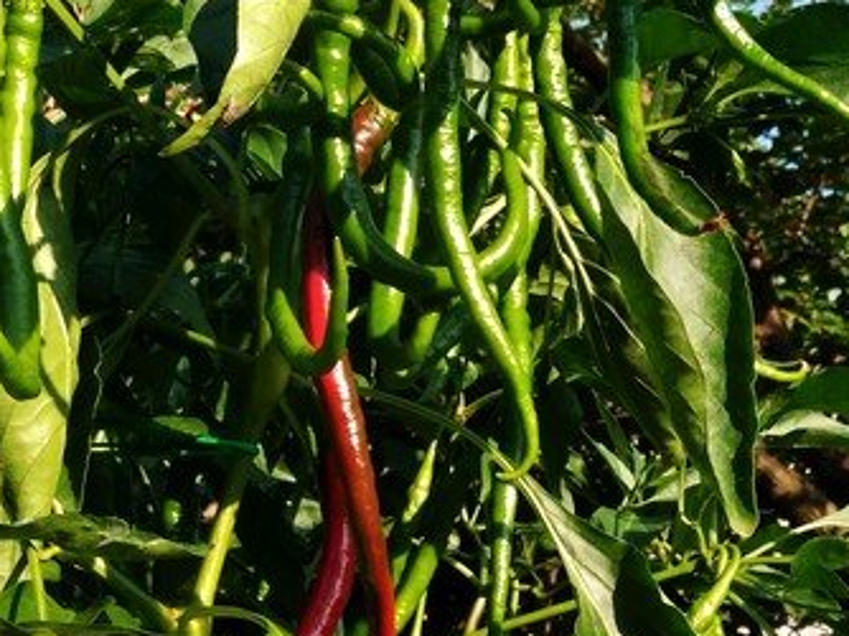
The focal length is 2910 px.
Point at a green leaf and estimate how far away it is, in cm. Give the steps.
Pixel: (687, 337)
Opposite edges: (606, 148), (753, 525)
Size in pixels = √((753 - 606)² + (525 - 148)²) = 405 px
Real size ≈ 13.3 cm
Depth = focal length · real size / size in pixels = 2910 · 13.3 / 405 = 95.6 cm
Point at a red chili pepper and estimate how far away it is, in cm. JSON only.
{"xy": [349, 443], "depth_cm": 97.9}
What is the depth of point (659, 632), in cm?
96.4
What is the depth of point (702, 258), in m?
0.96
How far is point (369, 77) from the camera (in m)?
0.94
